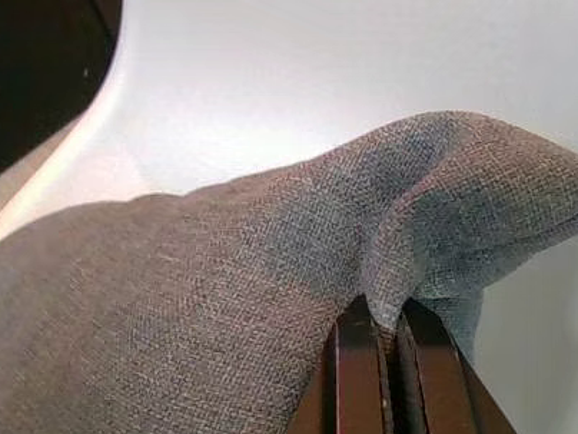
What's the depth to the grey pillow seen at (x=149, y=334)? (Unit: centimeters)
About 11.8 centimeters.
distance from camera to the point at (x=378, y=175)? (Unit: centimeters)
About 11.4 centimeters from the camera.
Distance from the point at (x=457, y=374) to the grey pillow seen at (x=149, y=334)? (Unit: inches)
About 2.5 inches, straight-line.
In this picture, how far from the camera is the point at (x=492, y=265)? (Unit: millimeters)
Depth: 106 millimeters.
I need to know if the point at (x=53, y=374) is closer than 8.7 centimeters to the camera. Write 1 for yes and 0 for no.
0
